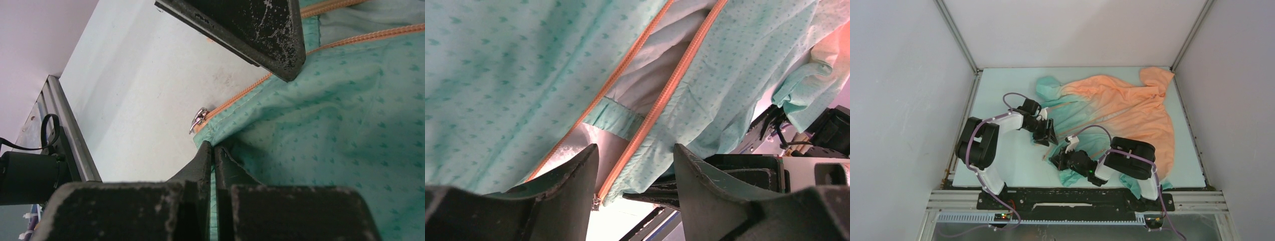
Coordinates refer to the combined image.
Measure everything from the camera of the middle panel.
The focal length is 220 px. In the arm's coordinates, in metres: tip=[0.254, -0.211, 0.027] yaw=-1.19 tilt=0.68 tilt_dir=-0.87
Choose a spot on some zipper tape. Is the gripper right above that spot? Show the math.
Zipper tape: pixel (666, 95)
Spot straight below the gripper: (629, 140)
Offset right in the image ≈ 0.027 m
Offset up in the image ≈ 0.030 m
Image right, in the arm's axes = (cos(yaw), sin(yaw)) = (cos(-1.19), sin(-1.19)) = (0.372, -0.928)
Image up, in the arm's axes = (-sin(yaw), cos(yaw)) = (0.928, 0.372)
Move = offset right * image right + offset up * image up = 0.027 * (0.372, -0.928) + 0.030 * (0.928, 0.372) = (0.038, -0.014) m
Goal = tip + move = (0.254, -0.211) + (0.038, -0.014) = (0.292, -0.225) m
Length of the move = sqrt(0.038^2 + (-0.014)^2) = 0.040 m
Lined up (within 0.02 m)? 0.040 >= 0.02, so no
